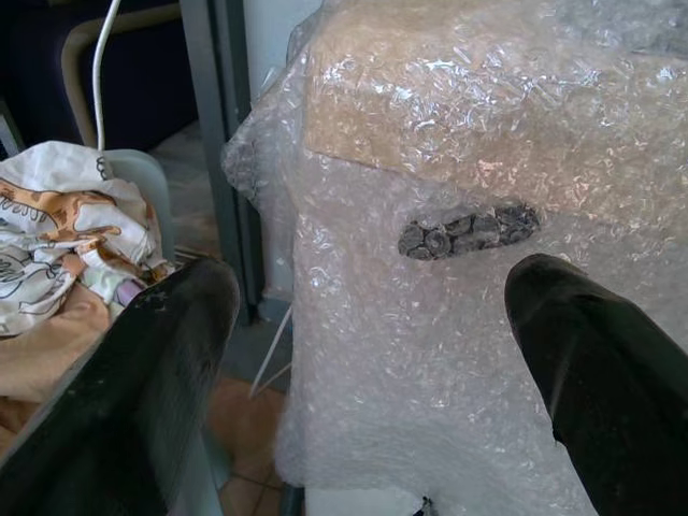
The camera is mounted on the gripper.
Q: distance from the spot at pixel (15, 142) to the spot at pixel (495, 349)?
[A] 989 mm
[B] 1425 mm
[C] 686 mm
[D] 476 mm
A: B
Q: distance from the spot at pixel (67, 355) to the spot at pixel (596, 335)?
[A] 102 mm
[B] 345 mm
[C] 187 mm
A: B
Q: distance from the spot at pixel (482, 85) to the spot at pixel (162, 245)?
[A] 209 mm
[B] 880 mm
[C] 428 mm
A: C
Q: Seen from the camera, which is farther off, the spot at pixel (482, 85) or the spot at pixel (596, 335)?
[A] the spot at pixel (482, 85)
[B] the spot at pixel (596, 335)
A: A
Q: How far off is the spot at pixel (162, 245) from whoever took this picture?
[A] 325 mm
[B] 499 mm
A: B
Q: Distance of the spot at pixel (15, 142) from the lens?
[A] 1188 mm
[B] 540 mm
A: A
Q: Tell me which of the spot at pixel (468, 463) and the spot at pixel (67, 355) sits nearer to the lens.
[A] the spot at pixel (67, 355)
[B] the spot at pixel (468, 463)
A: B
